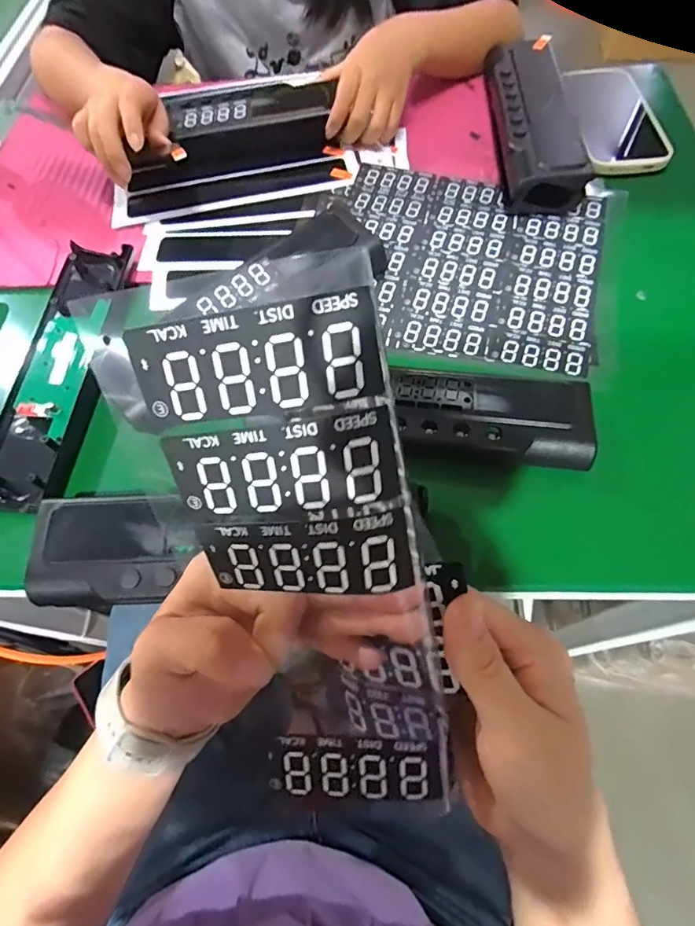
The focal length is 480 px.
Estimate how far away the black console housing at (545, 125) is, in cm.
47.6
